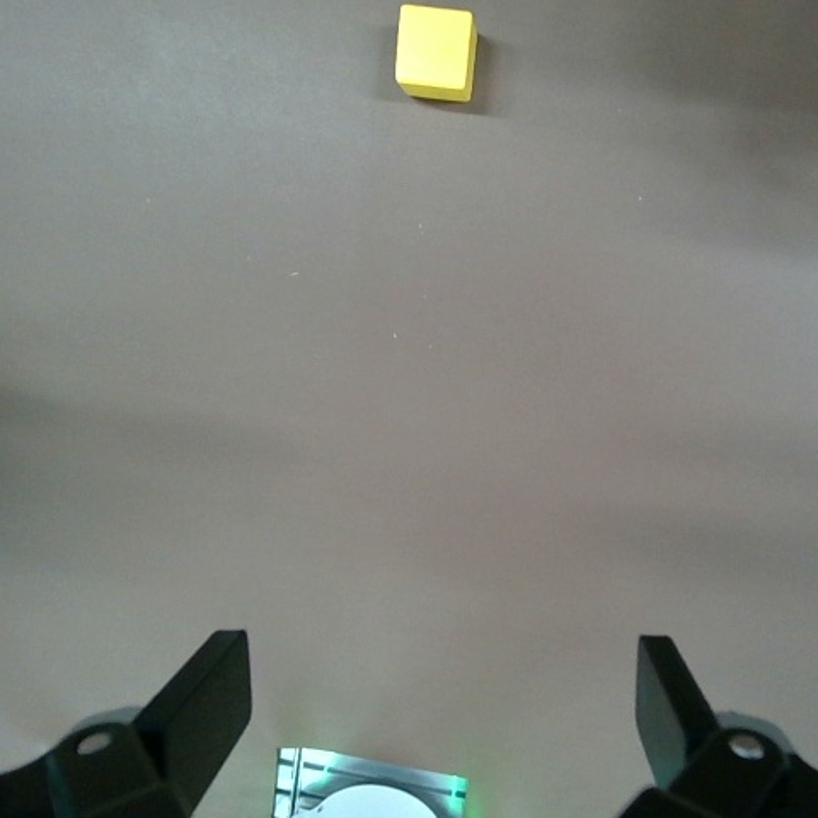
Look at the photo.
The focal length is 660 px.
Prompt: Determine whether the block seen at (438, 38) is positioned to the right of the gripper in the frame. (yes/no)
Response: No.

Prompt: Is the block seen at (438, 38) higher or lower than the gripper's aim point in the wrist camera, and by what distance?
Response: Up by 280mm.

Prompt: how far forward along the approach axis is the block seen at (438, 38) relative to the finger tips
Response: 319mm.

